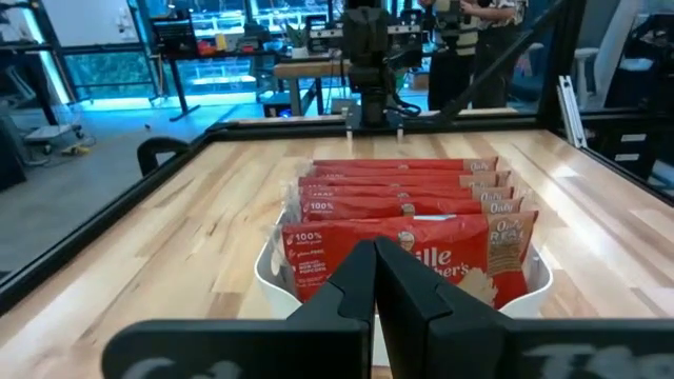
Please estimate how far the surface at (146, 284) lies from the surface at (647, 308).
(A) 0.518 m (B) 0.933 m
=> A
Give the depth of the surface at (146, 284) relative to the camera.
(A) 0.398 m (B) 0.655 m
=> A
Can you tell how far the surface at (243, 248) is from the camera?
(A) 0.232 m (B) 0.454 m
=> B
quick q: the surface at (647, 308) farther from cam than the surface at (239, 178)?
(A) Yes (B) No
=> B
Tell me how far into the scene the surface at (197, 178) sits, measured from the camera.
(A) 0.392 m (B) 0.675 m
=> B
